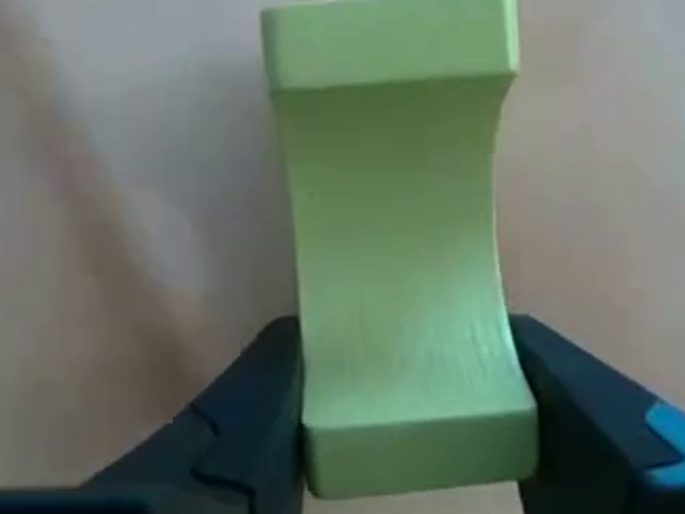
camera to the point at (x=173, y=228) distance pls
Use centimetres.
Answer: 11.0 cm.
how far is it the point at (x=298, y=443) to the point at (x=173, y=228)
Use centimetres.
Answer: 4.1 cm.
What's the range from the camera to the point at (x=125, y=186) in centimetres?
Answer: 10.9 cm.
How far from the camera would you say the point at (x=331, y=508) is in centimetres?
Answer: 11.8 cm.
Measure the point at (x=125, y=186) to the point at (x=279, y=485), straight line. Use centimetres.
Answer: 5.5 cm.
What is the depth value of the point at (x=121, y=249) in centimetres?
Answer: 11.0 cm.
